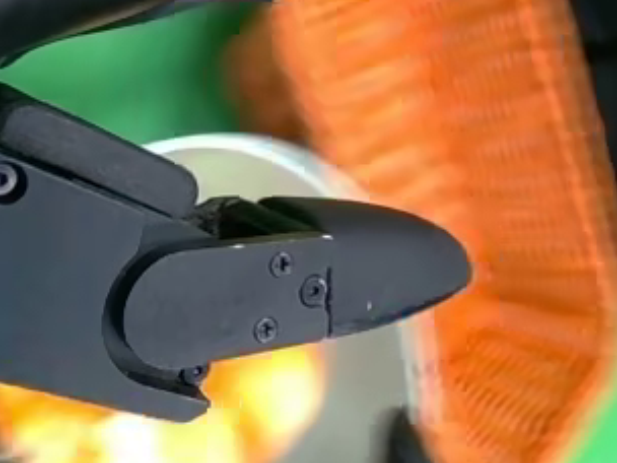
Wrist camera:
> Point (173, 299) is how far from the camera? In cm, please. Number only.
11.1
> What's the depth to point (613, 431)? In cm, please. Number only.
63.5
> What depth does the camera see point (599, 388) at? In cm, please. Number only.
45.3
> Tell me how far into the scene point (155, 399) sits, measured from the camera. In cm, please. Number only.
11.5
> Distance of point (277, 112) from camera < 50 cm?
Yes
